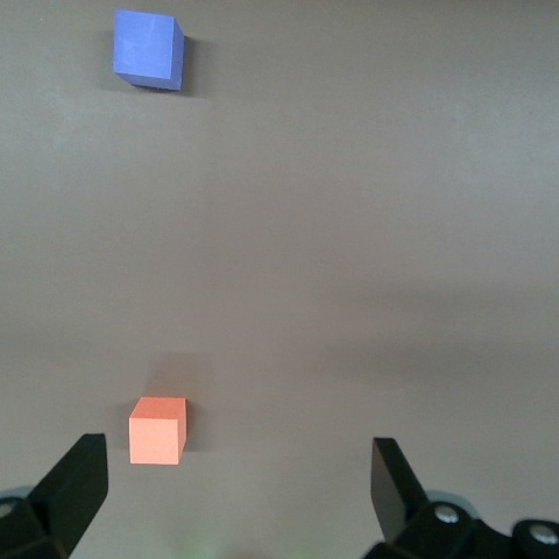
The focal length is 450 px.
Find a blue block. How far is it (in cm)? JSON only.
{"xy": [149, 40], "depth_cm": 45.4}
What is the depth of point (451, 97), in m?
0.53
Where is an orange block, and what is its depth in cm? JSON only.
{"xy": [157, 424], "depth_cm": 55.6}
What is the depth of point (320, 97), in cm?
52.8
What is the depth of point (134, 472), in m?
0.63
